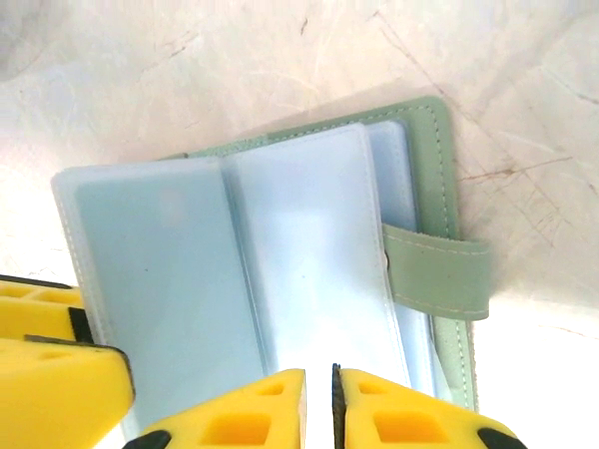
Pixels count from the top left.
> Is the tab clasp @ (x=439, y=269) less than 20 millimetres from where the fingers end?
No
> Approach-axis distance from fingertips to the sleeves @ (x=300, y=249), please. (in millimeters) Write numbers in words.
Forty-seven millimetres
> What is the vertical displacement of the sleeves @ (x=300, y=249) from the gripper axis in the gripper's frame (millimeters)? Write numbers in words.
Up: thirteen millimetres
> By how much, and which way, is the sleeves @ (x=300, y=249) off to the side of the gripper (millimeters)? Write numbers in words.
Left: six millimetres
